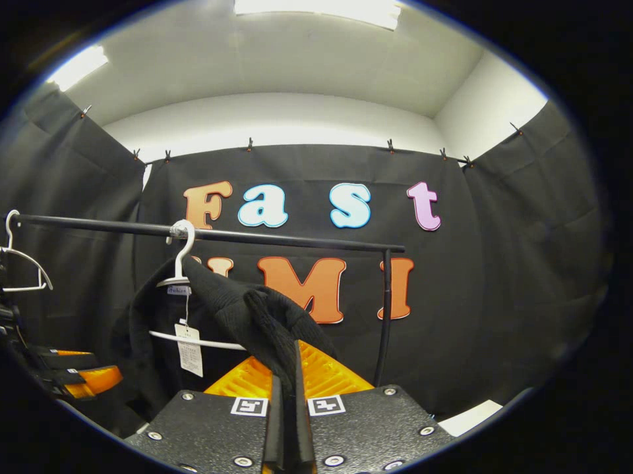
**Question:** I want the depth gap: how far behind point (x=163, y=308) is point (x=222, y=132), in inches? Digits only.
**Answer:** 61.1

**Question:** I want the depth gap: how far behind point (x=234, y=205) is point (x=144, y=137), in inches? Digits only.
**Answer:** 28.8

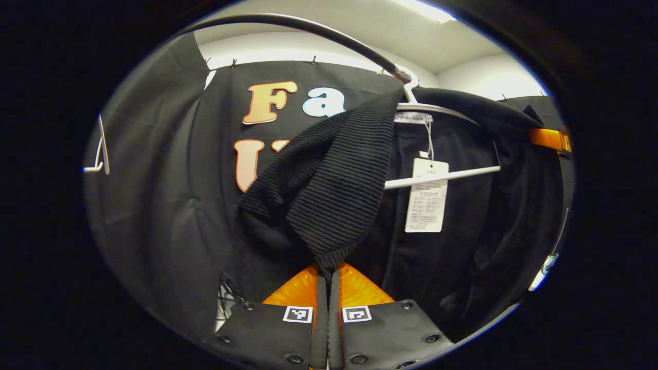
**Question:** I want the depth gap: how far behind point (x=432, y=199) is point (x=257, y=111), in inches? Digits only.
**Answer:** 22.5

